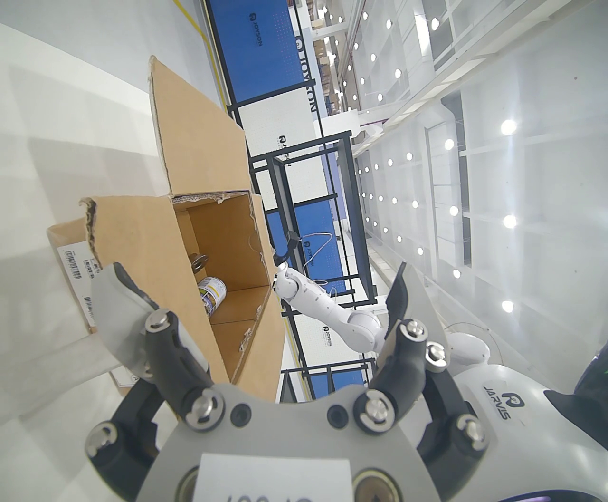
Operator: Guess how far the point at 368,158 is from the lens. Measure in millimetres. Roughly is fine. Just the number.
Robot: 6496
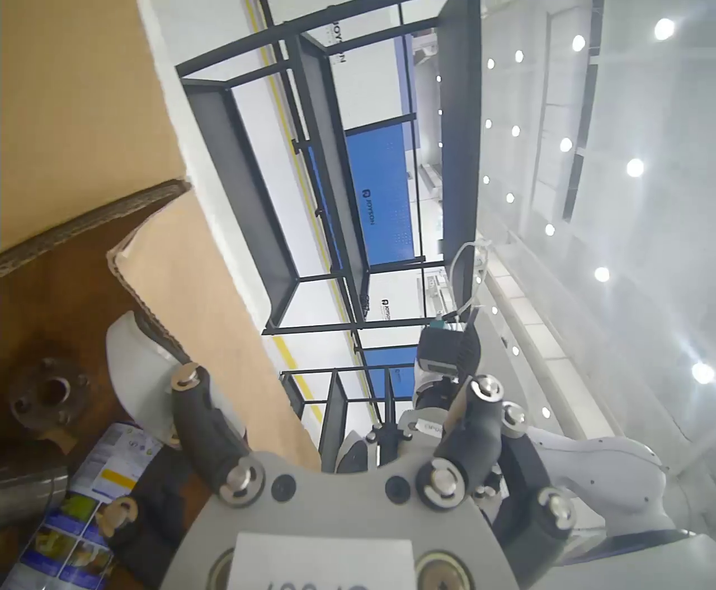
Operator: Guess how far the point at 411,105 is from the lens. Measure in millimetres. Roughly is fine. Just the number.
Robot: 2238
